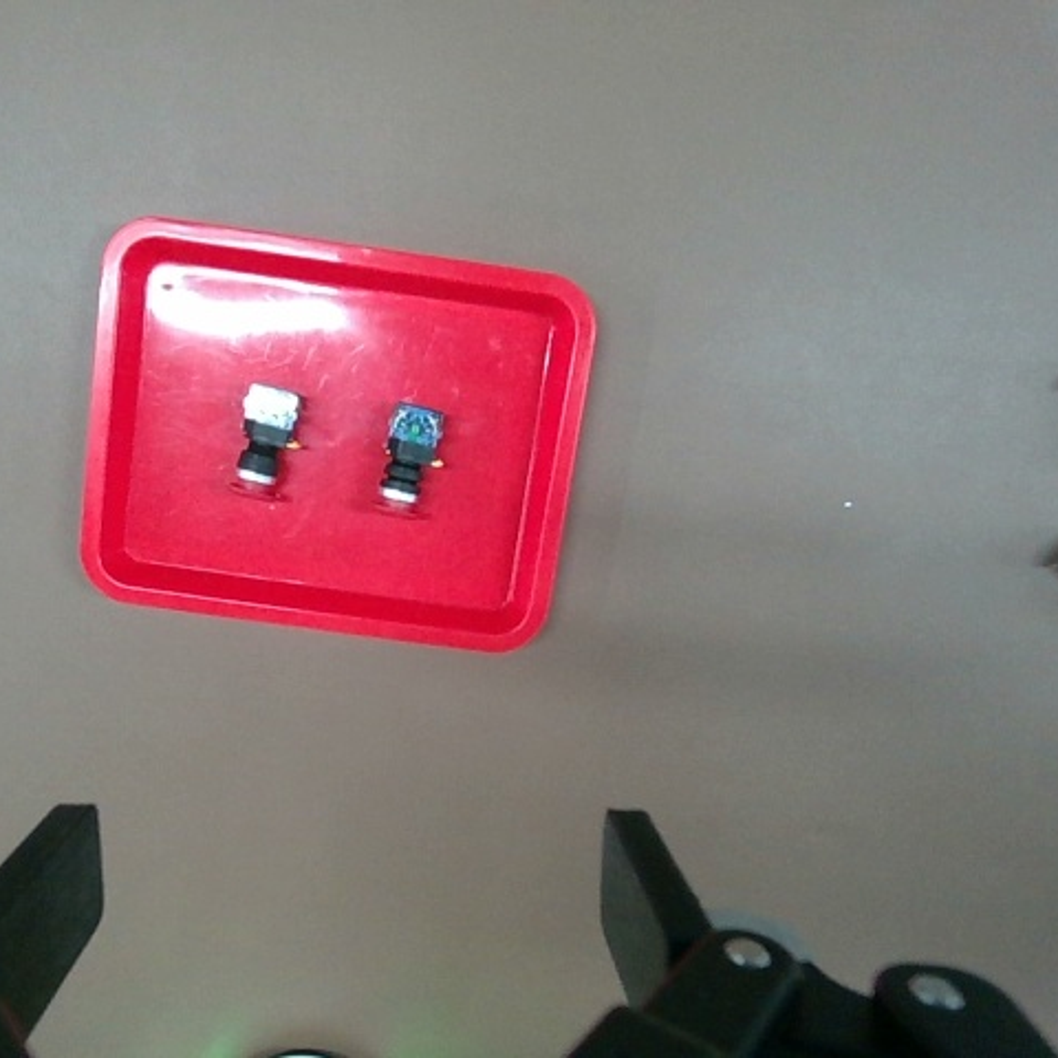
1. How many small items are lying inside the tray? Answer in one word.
Two
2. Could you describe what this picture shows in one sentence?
A shiny rectangular tray holding some small dark electronic-looking parts rests on a plain greyish surface, with black gripper fingers visible along the bottom edge.
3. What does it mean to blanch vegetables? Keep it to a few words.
Briefly boil, then chill in ice water.
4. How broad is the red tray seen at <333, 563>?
around 33.1 centimeters
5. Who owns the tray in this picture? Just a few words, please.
Can't tell from the photo.
